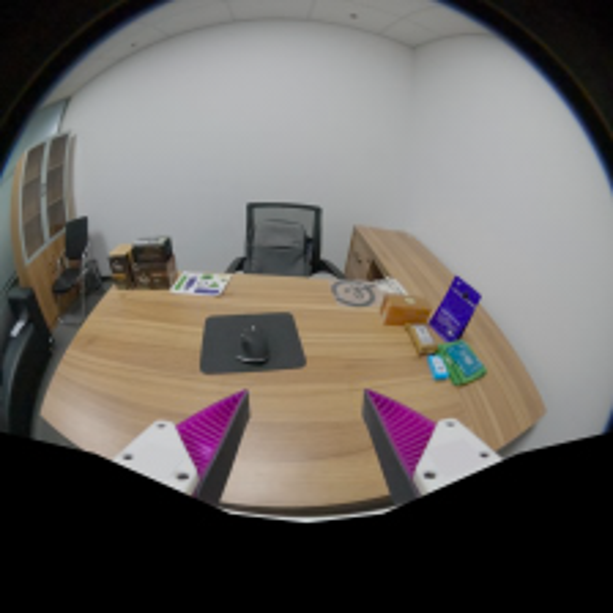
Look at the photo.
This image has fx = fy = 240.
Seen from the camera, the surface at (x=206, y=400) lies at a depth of 44.9 cm.
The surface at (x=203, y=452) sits 8.4 cm from the camera.
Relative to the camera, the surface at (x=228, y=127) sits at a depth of 133.5 cm.
